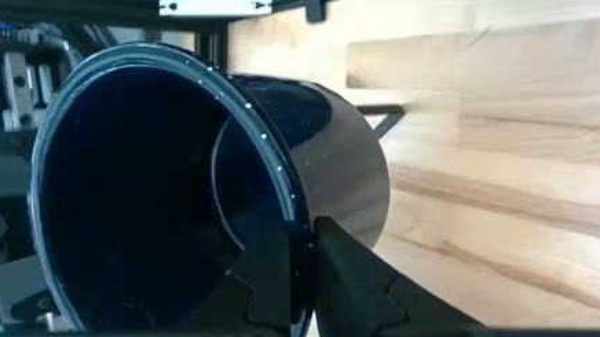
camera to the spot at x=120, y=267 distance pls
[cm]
15 centimeters
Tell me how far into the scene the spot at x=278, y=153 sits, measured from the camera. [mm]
100 millimeters
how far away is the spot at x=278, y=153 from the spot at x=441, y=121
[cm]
32 centimeters
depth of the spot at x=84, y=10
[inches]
21 inches
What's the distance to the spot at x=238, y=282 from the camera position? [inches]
3 inches
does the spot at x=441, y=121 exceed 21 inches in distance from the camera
no
